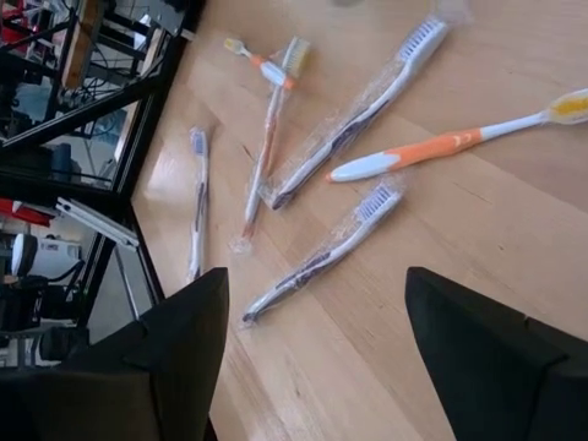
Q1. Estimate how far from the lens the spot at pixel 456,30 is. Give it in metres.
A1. around 0.239 m

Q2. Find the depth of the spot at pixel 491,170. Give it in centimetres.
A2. around 21.0 cm

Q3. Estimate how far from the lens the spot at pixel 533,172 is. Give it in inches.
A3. around 7.6 in

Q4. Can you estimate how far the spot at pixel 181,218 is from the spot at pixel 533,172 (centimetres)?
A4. around 40.5 cm

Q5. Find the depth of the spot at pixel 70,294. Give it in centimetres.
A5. around 75.6 cm

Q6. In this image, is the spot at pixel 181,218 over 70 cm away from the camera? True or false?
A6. false

